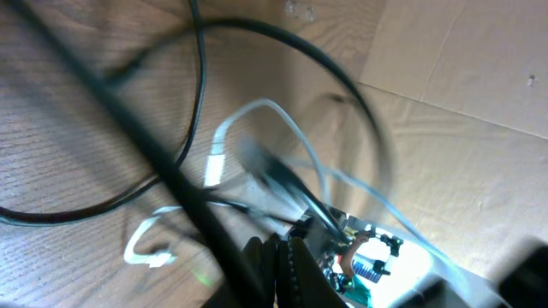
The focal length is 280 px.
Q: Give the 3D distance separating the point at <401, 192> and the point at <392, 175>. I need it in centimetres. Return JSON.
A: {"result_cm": 5.6}
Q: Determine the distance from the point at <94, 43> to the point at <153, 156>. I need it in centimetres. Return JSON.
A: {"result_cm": 8.9}
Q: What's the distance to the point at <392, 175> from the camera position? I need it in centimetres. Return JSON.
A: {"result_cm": 82.6}
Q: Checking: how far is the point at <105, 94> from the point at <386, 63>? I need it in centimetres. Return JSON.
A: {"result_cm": 73.9}
